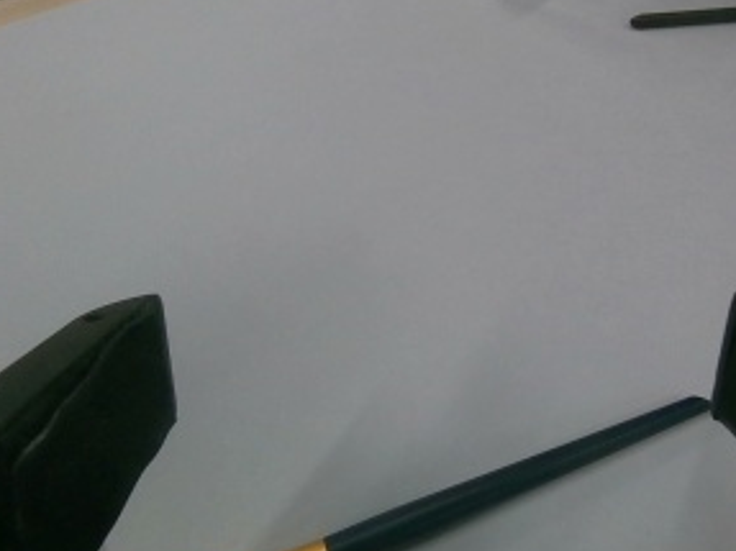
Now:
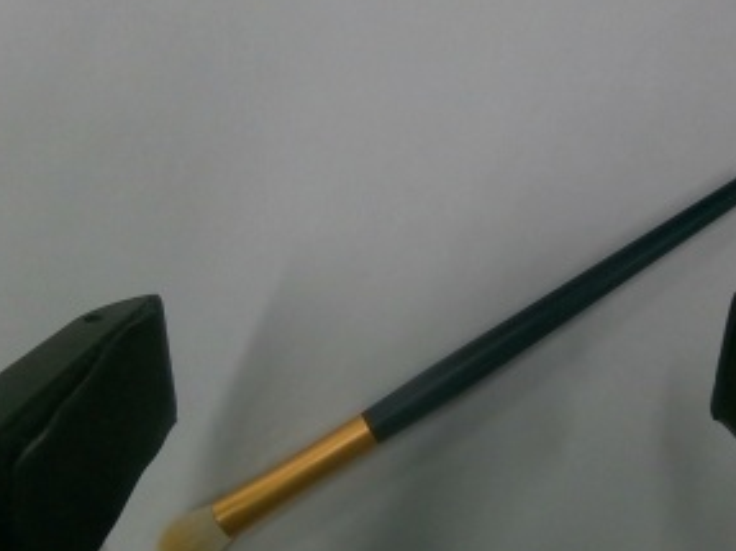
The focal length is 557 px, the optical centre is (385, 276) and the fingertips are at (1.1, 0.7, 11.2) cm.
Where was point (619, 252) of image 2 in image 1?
[578, 440]
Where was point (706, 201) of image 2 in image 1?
[656, 412]
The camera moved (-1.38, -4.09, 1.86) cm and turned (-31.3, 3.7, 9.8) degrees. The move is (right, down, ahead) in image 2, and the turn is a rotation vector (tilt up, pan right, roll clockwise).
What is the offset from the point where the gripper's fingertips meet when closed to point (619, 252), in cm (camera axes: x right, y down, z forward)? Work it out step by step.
Same point in image 1: (578, 440)
Lens distortion: small
Corrected for the turn = (578, 440) rotated by (31.3, -3.7, -9.8) degrees = (537, 97)
Shift in y = 97 − 252 = -155 px
Pixels from centre = 97 − 276 = -179 px
Depth = (focal length × move down − pixels from centre × move ahead) / shift = (557 × (-4.09) − (-179) × 1.86) / (-155) = (-2278.13 − (-332.94)) / (-155) = -1945.19 / (-155) = 12.5 cm
Right of the camera = (x − centre x) × depth / focal length = (619 − 385) × 12.5 / 557 = 5.3 cm
Down from the camera = (y − centre y) × depth / focal length = (252 − 276) × 12.5 / 557 = -0.5 cm
Offset = (right, down, depth) − fingertips = (5.3, -0.5, 12.5) − (1.1, 0.7, 11.2) = (4.2, -1.2, 1.3) cm
Would the fingertips close on that exact spot? no
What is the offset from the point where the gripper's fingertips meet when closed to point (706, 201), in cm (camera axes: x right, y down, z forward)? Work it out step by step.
Same point in image 1: (656, 412)
Lens distortion: small
Corrected for the turn = (656, 412) rotated by (31.3, -3.7, -9.8) degrees = (615, 54)
Shift in y = 54 − 201 = -147 px
Pixels from centre = 54 − 276 = -222 px
Depth = (focal length × move down − pixels from centre × move ahead) / shift = (557 × (-4.09) − (-222) × 1.86) / (-147) = (-2278.13 − (-412.92)) / (-147) = -1865.21 / (-147) = 12.7 cm
Right of the camera = (x − centre x) × depth / focal length = (706 − 385) × 12.7 / 557 = 7.3 cm
Down from the camera = (y − centre y) × depth / focal length = (201 − 276) × 12.7 / 557 = -1.7 cm
Offset = (right, down, depth) − fingertips = (7.3, -1.7, 12.7) − (1.1, 0.7, 11.2) = (6.2, -2.4, 1.5) cm
Would the fingertips close on that exact spot? no
